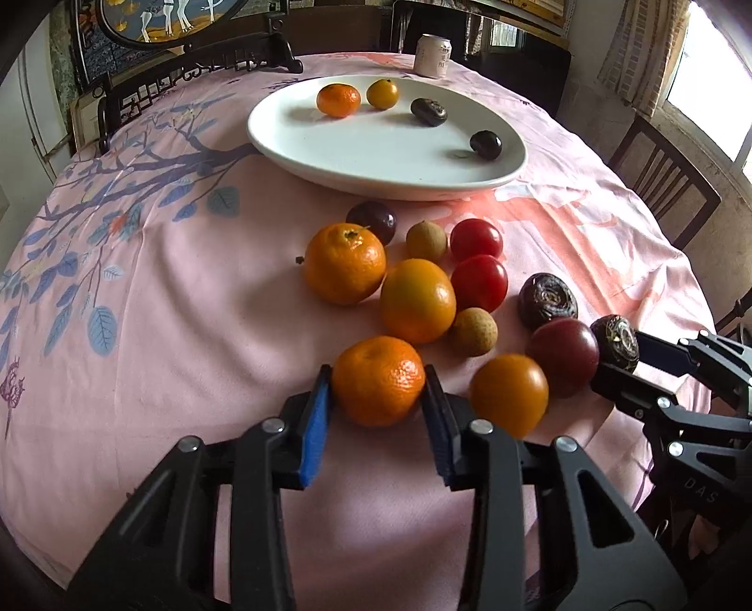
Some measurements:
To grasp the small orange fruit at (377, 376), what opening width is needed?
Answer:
Around 3.5 cm.
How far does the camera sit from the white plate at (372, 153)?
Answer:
Around 22.0 cm.
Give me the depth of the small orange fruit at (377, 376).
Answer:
Around 10.0 cm.
